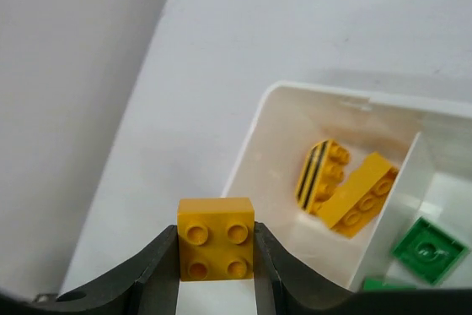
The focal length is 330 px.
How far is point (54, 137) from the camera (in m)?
0.587
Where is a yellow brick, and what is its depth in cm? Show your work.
Pixel: (322, 174)
Endpoints: (309, 213), (333, 140)
Span in pixels = √((333 - 309)² + (213 - 140)²) = 77 px
Actual span ≈ 6.1 cm
Depth = focal length × actual span / span in pixels = 330 × 6.1 / 77 = 26.1 cm
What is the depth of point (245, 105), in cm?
38.5
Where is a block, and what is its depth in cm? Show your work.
Pixel: (215, 226)
Endpoints: (215, 199), (217, 280)
Span in pixels = √((217 - 215)² + (280 - 199)²) = 81 px
Actual span ≈ 3.4 cm
Depth = focal length × actual span / span in pixels = 330 × 3.4 / 81 = 13.9 cm
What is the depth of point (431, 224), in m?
0.208
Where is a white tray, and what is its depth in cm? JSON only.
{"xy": [442, 142], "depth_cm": 19.1}
